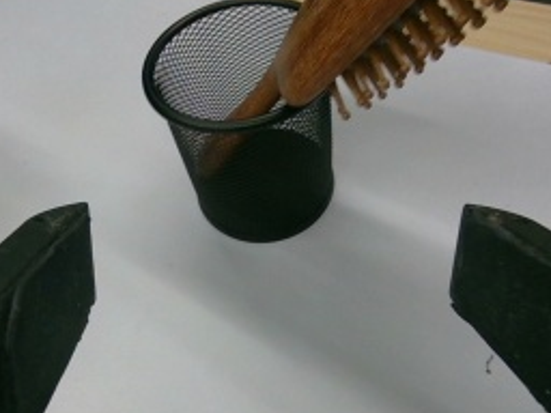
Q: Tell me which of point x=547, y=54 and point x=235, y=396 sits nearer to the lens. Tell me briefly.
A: point x=235, y=396
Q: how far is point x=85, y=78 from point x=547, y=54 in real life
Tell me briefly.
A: Best guess: 35.4 centimetres.
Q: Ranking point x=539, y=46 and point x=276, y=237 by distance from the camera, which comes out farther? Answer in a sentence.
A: That's point x=539, y=46.
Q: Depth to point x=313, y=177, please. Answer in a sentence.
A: The depth is 24.1 centimetres.
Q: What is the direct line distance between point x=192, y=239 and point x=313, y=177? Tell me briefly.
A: Somewhere around 8.2 centimetres.
